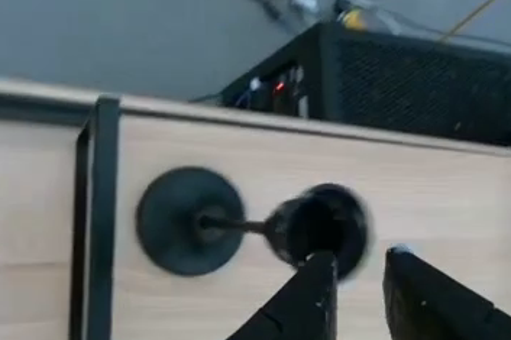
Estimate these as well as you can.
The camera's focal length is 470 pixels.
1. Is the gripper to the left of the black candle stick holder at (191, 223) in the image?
no
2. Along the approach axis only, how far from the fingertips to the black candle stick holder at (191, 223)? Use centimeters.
about 15.9 cm
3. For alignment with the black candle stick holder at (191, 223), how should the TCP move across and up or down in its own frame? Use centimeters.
8.4 cm left and 6.3 cm down
